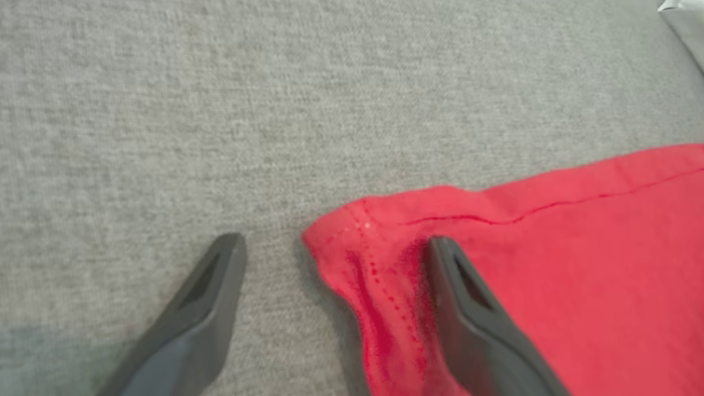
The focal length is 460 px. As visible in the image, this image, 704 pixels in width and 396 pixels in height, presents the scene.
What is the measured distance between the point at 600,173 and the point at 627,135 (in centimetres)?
3.3

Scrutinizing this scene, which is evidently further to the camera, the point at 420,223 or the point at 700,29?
the point at 700,29

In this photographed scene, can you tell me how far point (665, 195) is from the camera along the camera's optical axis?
17.7cm

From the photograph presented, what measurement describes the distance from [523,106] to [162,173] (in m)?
0.117

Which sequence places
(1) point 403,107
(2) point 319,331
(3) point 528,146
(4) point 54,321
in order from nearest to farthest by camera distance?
1. (4) point 54,321
2. (2) point 319,331
3. (1) point 403,107
4. (3) point 528,146

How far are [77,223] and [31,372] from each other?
26mm

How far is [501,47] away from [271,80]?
0.293 ft

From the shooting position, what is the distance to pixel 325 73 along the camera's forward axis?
11.8 centimetres

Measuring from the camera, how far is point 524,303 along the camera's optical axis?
12.5cm

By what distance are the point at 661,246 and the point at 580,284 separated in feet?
0.163

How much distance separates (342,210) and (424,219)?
0.024 metres

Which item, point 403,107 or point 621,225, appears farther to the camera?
point 621,225

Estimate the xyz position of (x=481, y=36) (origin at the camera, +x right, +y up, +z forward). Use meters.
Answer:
(0.043, 0.053, 0.158)

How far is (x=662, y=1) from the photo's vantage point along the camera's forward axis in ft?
0.831

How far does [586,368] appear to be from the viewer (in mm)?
127

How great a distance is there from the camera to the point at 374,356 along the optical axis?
0.314 feet

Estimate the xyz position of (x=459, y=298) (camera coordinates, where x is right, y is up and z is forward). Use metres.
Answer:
(0.020, -0.019, 0.085)

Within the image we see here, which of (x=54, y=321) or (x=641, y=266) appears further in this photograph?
(x=641, y=266)

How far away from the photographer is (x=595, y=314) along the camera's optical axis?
0.136m

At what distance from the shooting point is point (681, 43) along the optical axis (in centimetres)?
24.8

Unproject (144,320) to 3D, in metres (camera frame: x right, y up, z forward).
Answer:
(-0.037, -0.022, 0.079)

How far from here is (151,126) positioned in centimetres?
9.1

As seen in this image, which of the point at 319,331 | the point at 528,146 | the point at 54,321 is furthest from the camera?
the point at 528,146
